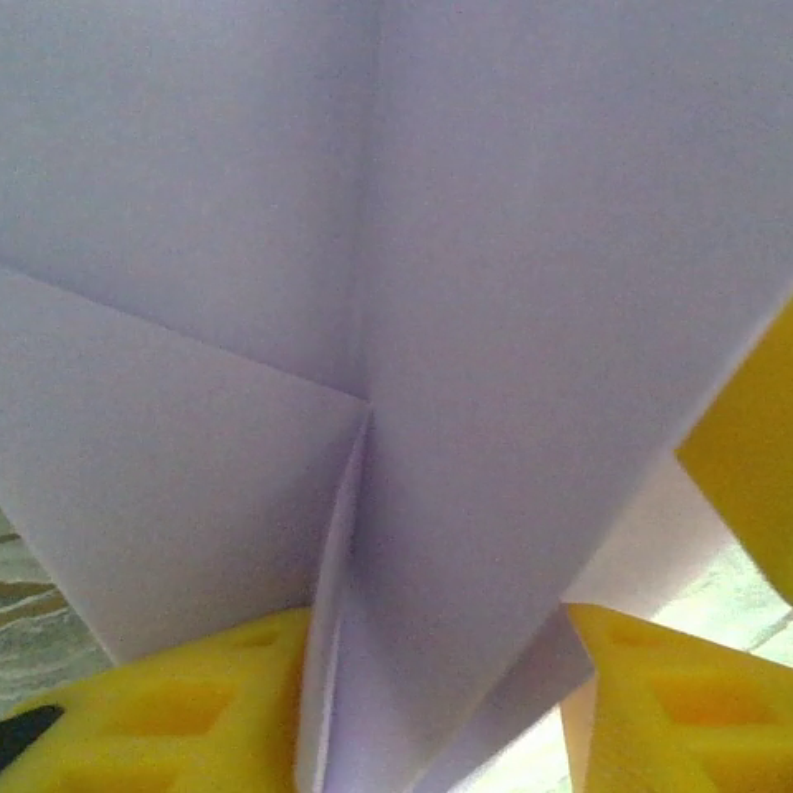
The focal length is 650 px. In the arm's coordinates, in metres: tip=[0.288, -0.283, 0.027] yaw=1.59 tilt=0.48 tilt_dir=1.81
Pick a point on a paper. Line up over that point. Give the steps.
Paper: at (516, 223)
Spot straight below the gripper: (440, 641)
Offset right in the image ≈ 0.003 m
Offset up in the image ≈ 0.058 m
Image right, in the arm's axes = (cos(yaw), sin(yaw)) = (cos(1.59), sin(1.59)) = (-0.019, 1.000)
Image up, in the arm's axes = (-sin(yaw), cos(yaw)) = (-1.000, -0.019)
Move = offset right · image right + offset up · image up = 0.003 · (-0.019, 1.000) + 0.058 · (-1.000, -0.019) = (-0.058, 0.002) m
Goal = tip + move = (0.288, -0.283) + (-0.058, 0.002) = (0.230, -0.281) m
Length of the move = √((-0.058)² + 0.002²) = 0.058 m
Lined up already (within 0.02 m)? 0.058 ≥ 0.02, so no
